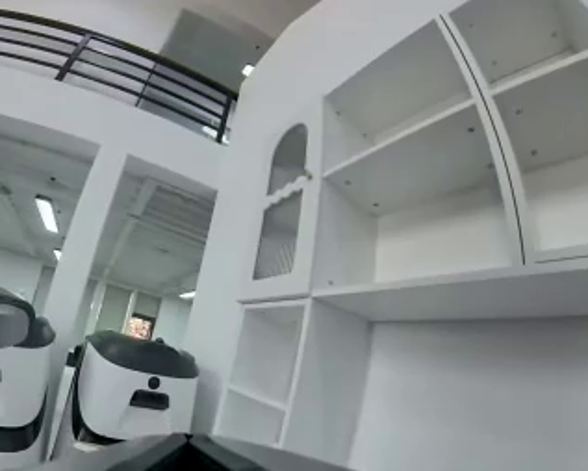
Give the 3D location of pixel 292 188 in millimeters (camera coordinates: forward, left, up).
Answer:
(842, 3, 135)

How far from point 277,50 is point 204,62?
6.219 feet

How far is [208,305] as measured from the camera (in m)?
1.615

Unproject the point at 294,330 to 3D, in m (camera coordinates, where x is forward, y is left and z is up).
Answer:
(0.924, -0.011, -0.315)

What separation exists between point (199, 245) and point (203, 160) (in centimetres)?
164.3

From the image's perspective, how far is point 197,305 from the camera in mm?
1745

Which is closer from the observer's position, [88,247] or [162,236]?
[88,247]

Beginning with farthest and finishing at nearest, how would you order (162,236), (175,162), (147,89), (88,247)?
(162,236) > (147,89) > (175,162) > (88,247)

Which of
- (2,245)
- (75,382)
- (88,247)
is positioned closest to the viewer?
(75,382)

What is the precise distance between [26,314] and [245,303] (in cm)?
72.5

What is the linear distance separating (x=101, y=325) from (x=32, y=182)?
13.196 ft

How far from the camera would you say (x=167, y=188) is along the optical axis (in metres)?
2.389

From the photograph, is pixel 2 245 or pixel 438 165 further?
pixel 2 245

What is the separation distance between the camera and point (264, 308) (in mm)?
763

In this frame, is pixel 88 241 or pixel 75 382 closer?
pixel 75 382

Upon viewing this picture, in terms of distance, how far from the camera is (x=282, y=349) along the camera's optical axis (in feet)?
2.878

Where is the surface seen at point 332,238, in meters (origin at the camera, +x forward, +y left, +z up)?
(0.737, -0.097, -0.006)

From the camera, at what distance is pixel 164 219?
10.051 ft

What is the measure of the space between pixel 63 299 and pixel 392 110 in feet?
6.127

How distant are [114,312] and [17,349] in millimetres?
5787

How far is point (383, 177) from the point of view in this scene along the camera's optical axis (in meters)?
0.746

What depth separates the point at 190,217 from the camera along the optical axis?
300.2 cm

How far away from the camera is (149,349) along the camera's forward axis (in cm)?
94.6
